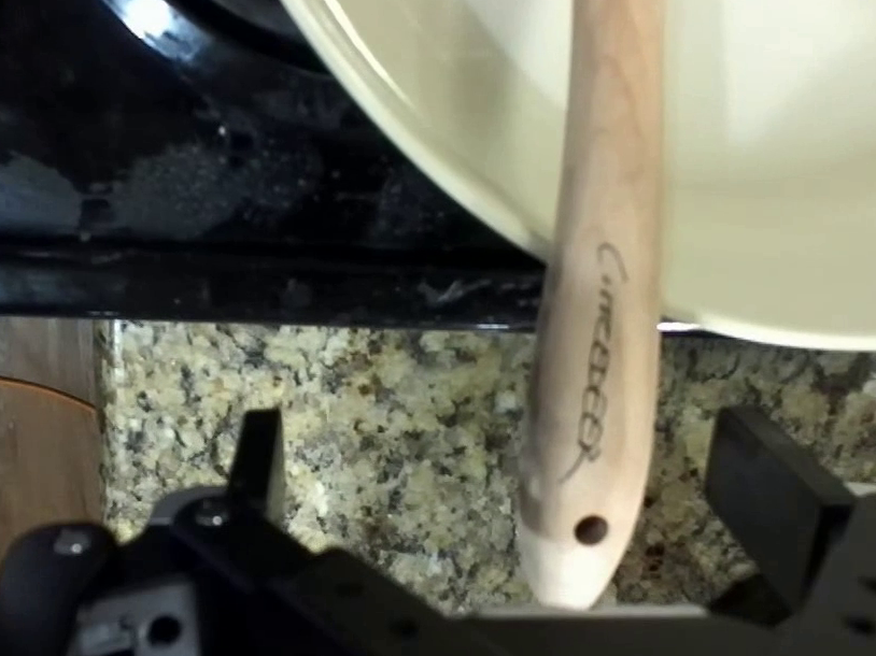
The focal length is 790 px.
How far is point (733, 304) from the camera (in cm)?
16.1
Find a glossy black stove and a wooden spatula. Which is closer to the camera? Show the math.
Glossy black stove: at (60, 143), depth ≈ 20.4 cm
Wooden spatula: at (591, 417), depth ≈ 13.3 cm
Comparison: 13.3 < 20.4
Closer to the camera: wooden spatula
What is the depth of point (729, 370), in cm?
29.3
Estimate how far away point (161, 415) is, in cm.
28.6
